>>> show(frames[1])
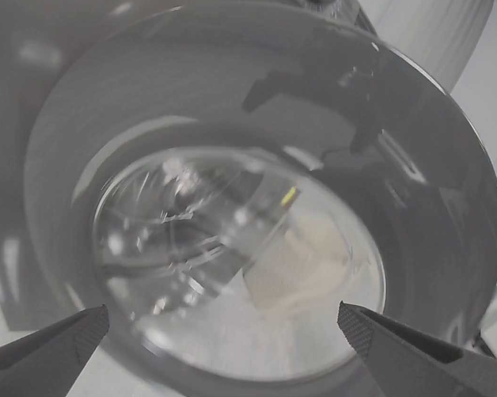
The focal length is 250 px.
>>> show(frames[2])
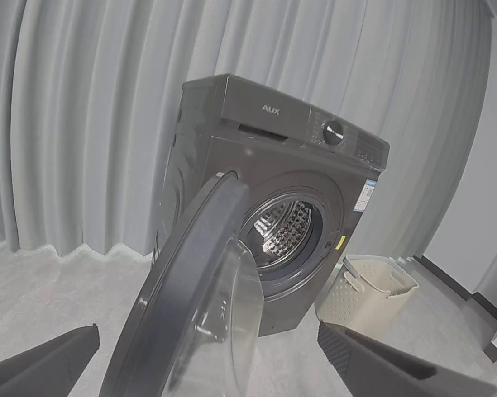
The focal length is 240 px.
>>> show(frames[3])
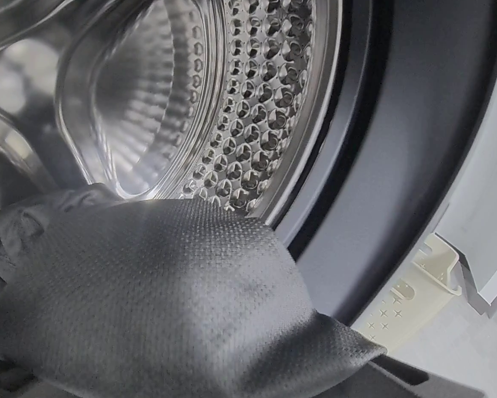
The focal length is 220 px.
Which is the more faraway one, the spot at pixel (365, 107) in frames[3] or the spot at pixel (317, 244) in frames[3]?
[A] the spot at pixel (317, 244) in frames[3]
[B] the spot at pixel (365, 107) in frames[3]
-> [A] the spot at pixel (317, 244) in frames[3]
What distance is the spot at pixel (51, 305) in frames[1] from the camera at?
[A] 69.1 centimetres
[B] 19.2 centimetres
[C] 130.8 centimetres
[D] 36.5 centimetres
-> [D] 36.5 centimetres
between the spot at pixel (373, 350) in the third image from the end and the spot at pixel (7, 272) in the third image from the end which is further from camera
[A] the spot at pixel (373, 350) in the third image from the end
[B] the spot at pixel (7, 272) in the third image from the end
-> [B] the spot at pixel (7, 272) in the third image from the end
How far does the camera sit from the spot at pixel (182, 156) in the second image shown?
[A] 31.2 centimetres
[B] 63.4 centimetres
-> [B] 63.4 centimetres
